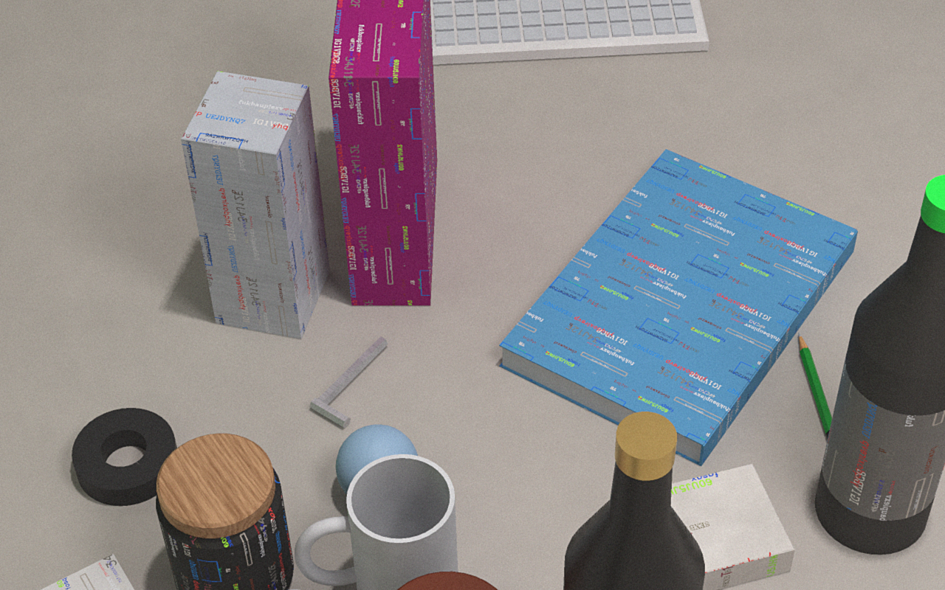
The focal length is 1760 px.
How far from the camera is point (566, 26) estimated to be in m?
1.525

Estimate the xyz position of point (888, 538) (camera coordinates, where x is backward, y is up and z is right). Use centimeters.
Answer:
(-115.7, -16.0, 27.4)

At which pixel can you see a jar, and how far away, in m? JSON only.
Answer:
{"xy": [224, 516], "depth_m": 1.067}

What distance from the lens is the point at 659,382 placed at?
1.242 meters

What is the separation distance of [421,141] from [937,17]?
0.580 meters

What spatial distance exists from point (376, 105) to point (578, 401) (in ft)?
0.858

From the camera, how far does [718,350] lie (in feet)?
4.138

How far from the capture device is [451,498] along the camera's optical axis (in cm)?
108.5

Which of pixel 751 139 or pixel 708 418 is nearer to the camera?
pixel 708 418

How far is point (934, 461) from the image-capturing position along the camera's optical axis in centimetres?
110.3

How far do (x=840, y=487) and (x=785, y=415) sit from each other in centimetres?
11.7

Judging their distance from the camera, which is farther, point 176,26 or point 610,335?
point 176,26

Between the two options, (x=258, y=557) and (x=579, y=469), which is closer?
(x=258, y=557)

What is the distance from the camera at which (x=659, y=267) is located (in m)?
1.317

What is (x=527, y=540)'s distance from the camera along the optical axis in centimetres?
118.3

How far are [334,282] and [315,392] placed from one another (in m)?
0.108

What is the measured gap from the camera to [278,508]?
1.096 m

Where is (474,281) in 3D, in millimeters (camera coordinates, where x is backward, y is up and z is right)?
(-1344, 10, 1)

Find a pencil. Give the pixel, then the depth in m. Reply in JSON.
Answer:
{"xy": [815, 385], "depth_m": 1.260}
